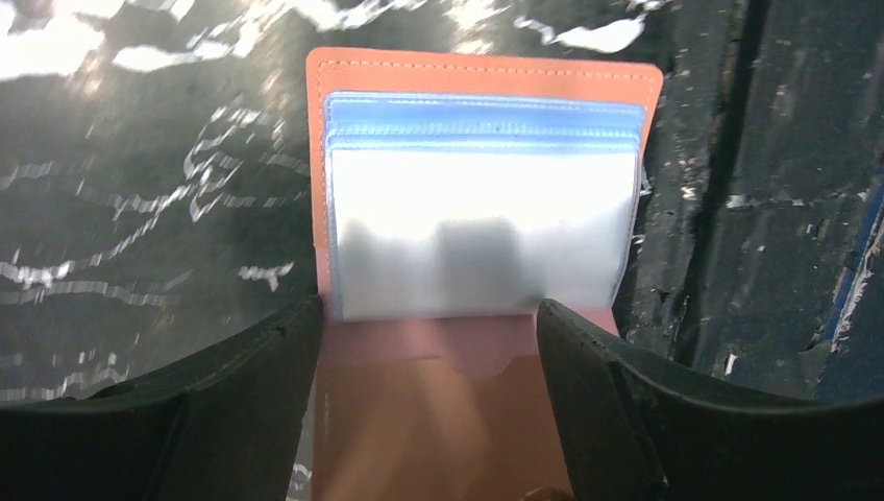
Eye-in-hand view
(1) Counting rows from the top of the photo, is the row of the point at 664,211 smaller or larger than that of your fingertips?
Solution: Smaller.
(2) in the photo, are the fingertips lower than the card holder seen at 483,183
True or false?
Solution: True.
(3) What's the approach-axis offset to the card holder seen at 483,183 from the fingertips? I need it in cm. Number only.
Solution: 2.4
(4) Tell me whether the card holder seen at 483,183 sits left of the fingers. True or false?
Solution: False.
